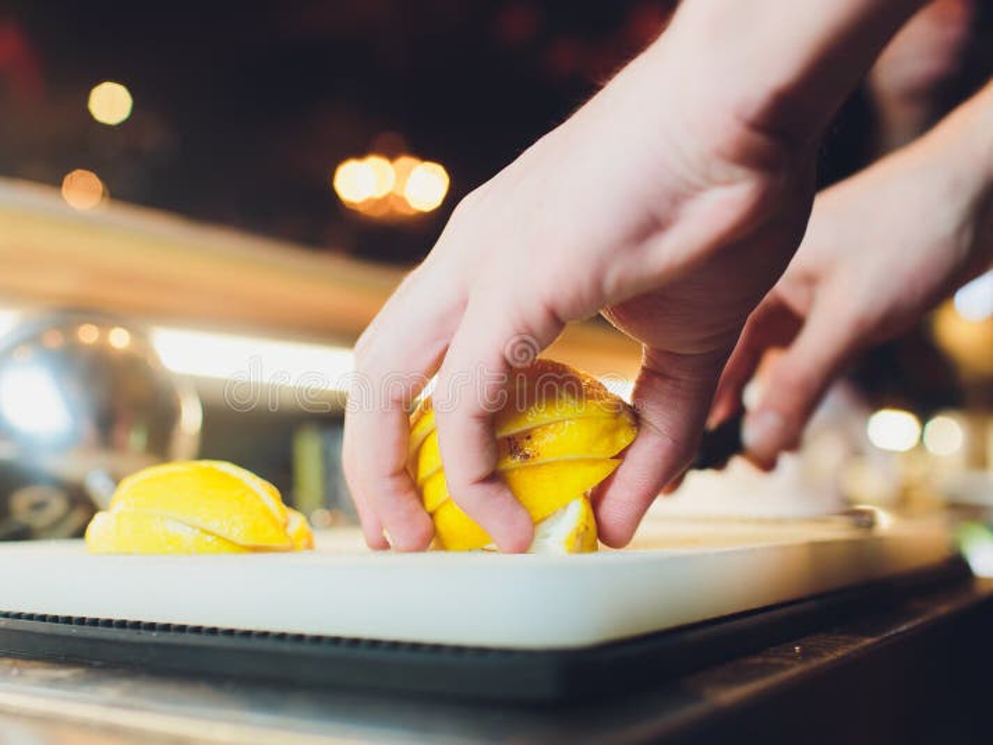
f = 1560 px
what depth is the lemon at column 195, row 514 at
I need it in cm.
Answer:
54 centimetres
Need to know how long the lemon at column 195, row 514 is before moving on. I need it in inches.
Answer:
3 inches
